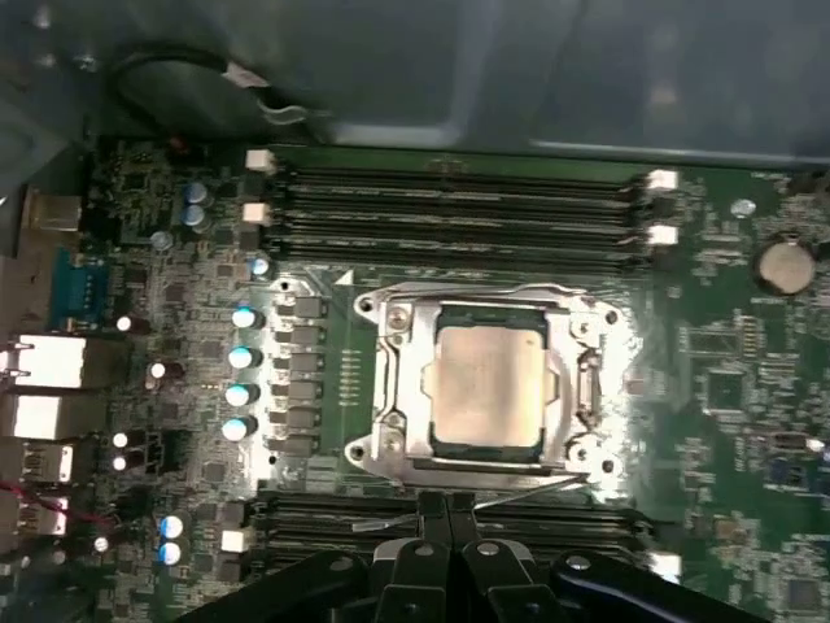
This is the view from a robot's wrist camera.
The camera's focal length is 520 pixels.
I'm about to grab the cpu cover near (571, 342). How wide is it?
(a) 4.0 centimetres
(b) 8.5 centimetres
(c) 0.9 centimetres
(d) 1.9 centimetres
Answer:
b
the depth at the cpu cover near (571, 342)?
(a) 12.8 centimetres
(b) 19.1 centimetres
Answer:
b
